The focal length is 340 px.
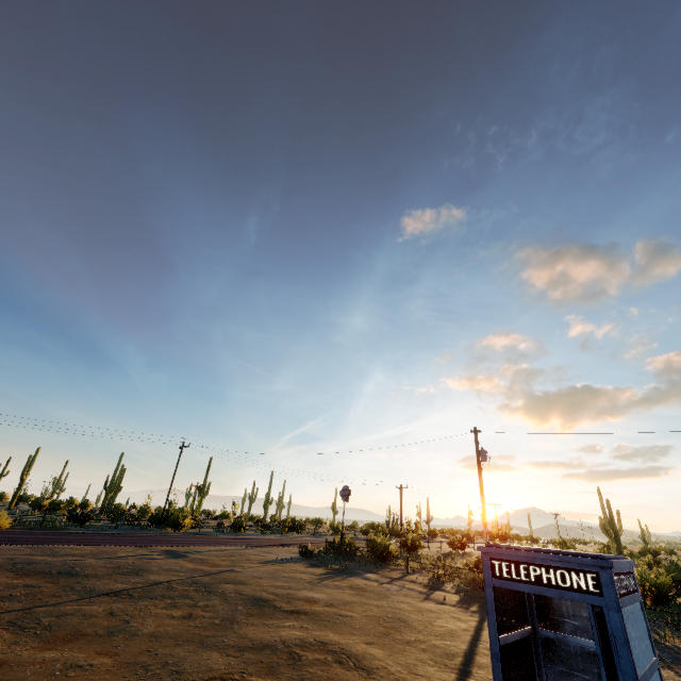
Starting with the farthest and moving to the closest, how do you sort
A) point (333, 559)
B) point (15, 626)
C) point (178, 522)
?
point (178, 522)
point (333, 559)
point (15, 626)

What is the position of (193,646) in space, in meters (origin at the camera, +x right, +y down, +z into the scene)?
(-3.30, 6.85, 7.62)

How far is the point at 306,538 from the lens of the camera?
38188 millimetres

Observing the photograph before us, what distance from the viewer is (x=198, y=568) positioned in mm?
15469

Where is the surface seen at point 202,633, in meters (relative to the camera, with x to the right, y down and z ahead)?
(-3.40, 7.23, 8.40)

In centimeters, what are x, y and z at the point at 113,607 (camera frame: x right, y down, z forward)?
(-644, 755, 965)

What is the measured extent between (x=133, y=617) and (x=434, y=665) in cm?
769

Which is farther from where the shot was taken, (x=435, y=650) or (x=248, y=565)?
(x=248, y=565)

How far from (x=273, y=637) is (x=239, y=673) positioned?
2010 millimetres

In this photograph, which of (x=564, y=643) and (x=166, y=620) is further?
(x=166, y=620)

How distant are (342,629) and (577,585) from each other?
9.46 metres

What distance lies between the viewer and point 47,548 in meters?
16.8

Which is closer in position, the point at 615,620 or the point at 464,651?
the point at 615,620

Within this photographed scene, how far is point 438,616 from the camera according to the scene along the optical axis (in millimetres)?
11734

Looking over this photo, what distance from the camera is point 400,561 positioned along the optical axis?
22453mm

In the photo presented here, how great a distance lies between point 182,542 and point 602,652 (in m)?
27.3

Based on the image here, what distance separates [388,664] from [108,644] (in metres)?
6.16

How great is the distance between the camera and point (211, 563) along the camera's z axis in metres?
17.2

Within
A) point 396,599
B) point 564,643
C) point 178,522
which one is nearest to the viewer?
point 564,643

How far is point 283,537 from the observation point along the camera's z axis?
36625 millimetres

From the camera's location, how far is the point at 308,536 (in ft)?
135

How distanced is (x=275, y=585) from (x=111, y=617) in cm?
625

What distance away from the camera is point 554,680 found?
3188 mm
